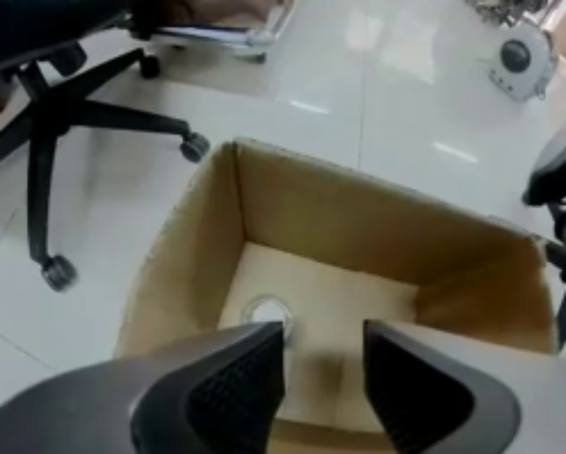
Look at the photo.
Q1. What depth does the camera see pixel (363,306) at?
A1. 43.4cm.

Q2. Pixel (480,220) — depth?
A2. 24.9cm.

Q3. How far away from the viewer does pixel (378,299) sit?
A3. 43.7cm.

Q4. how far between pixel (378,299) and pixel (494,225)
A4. 24.4cm.

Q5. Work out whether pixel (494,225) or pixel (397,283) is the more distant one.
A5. Pixel (397,283).

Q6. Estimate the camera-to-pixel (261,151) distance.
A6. 26.7cm.

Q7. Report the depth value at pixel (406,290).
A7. 44.3cm.

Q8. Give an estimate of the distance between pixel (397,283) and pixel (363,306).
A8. 8.0cm.

